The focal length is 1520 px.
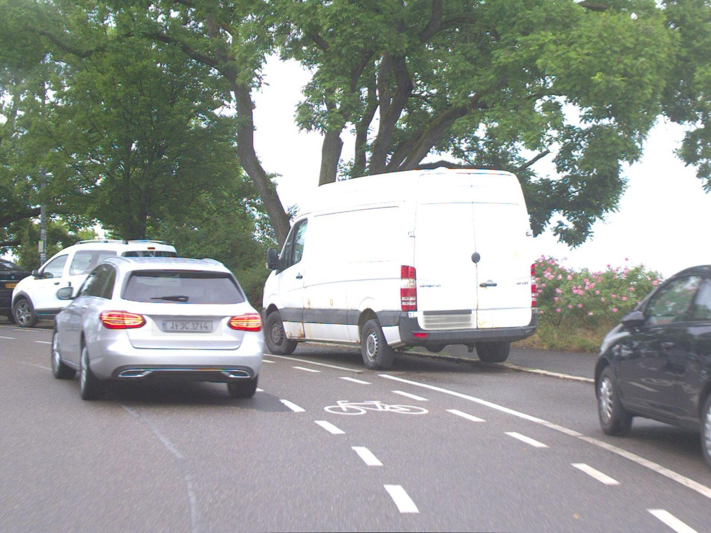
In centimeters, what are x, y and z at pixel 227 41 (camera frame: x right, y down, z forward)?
(-280, -488, 3327)

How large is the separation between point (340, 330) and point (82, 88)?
56.3ft

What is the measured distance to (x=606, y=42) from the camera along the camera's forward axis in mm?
23578

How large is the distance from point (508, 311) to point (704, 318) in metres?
8.32

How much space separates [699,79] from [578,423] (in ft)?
49.6

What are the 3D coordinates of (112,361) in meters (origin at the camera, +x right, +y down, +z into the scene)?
(-2.28, 0.88, 14.29)

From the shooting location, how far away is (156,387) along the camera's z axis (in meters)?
14.5

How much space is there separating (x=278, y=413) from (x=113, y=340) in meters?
1.72

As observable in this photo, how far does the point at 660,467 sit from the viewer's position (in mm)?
10820

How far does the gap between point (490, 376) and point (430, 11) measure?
437 inches

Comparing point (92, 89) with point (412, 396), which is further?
point (92, 89)

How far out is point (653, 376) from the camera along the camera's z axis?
482 inches

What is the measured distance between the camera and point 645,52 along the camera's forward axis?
24.1m

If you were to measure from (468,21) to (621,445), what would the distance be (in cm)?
1647

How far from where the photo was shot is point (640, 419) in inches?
496

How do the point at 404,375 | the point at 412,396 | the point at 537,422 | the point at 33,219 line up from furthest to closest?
the point at 33,219
the point at 404,375
the point at 412,396
the point at 537,422

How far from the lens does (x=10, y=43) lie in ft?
99.8

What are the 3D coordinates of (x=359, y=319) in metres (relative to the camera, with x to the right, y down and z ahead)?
(0.05, 0.72, 21.05)

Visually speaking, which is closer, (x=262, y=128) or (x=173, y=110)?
(x=262, y=128)

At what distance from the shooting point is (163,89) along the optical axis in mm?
37014

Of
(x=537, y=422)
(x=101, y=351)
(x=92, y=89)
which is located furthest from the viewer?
(x=92, y=89)

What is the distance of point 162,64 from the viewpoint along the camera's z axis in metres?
36.6

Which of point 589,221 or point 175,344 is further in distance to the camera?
point 589,221
